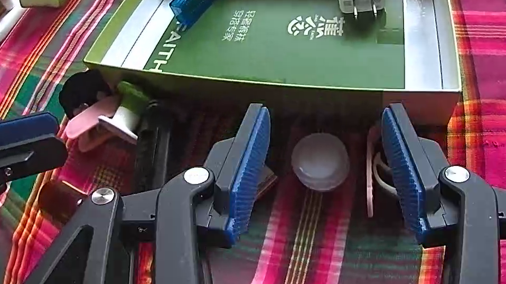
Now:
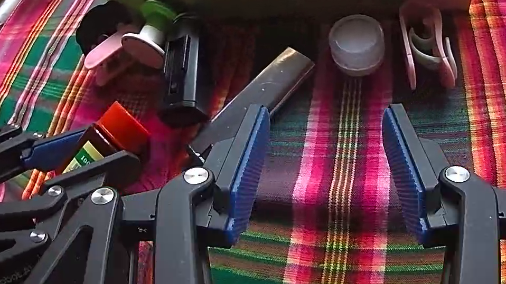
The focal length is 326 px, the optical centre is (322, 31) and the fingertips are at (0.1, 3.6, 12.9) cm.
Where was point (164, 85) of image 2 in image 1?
[135, 177]
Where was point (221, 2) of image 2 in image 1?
[193, 93]
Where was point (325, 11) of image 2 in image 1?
[295, 116]
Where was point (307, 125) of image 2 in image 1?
[265, 234]
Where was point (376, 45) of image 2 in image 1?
[337, 170]
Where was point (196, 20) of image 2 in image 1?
[168, 110]
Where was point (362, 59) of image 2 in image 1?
[322, 182]
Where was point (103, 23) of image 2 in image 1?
[83, 91]
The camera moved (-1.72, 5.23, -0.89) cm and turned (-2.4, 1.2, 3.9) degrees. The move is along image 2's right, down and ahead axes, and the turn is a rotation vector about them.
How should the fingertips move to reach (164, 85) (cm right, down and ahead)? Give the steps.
In image 1: (135, 177)
Lens distortion: too large to triangulate
Estimated depth ≈ 15.4 cm
Right of the camera ≈ -8.3 cm
Down from the camera ≈ 2.8 cm
Offset = (right, down, depth) − fingertips = (-8.3, 2.8, 15.4) − (0.1, 3.6, 12.9) = (-8.4, -0.8, 2.5) cm
Between the fingers? no
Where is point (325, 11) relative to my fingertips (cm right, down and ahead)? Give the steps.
In image 1: (295, 116)
Lens distortion: small
With the camera's turn undone = (295, 116) rotated by (2.4, -1.2, -3.9) degrees = (294, 104)
Parallax in y = 104 − 11 = 93 px
Pixels from centre = 104 − 31 = 73 px
Depth = (focal length × move down − pixels from centre × move ahead) / parallax = (326 × 5.23 − 73 × (-0.89)) / 93 = (1704.98 − (-64.97)) / 93 = 1769.95 / 93 = 19.0 cm
Right of the camera = (x − centre x) × depth / focal length = (325 − 322) × 19.0 / 326 = 0.2 cm
Down from the camera = (y − centre y) × depth / focal length = (11 − 31) × 19.0 / 326 = -1.2 cm
Offset = (right, down, depth) − fingertips = (0.2, -1.2, 19.0) − (0.1, 3.6, 12.9) = (0.1, -4.8, 6.1) cm
Between the fingers? no
